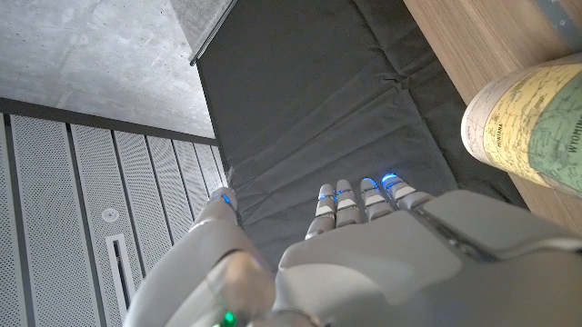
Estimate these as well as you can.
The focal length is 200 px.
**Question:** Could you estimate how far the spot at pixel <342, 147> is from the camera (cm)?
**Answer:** 67.9cm

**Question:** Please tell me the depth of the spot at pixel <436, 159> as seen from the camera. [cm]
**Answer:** 53.7cm

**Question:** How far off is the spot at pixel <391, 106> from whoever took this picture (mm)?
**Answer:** 592mm

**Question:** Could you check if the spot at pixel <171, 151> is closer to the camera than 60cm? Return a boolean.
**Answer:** False

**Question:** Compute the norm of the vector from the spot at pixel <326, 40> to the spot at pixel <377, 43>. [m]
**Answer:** 0.184m

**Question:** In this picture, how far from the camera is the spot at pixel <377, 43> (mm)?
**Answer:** 608mm

